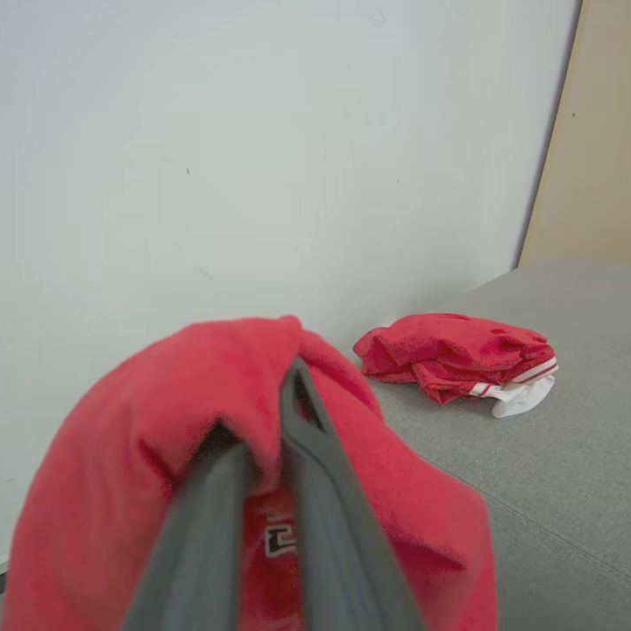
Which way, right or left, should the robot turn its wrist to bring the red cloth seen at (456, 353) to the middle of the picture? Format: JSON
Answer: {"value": "right"}
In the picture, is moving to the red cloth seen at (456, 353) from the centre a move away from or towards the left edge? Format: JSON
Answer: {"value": "away from"}
